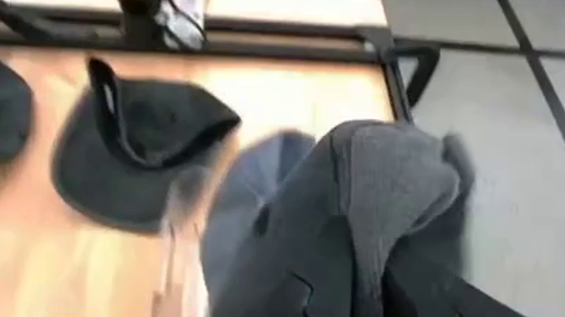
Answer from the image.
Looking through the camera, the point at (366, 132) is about 11.3 cm away.
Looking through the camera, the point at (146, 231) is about 52.0 cm away.
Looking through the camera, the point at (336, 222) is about 9.9 cm away.
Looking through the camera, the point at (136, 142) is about 55.4 cm away.
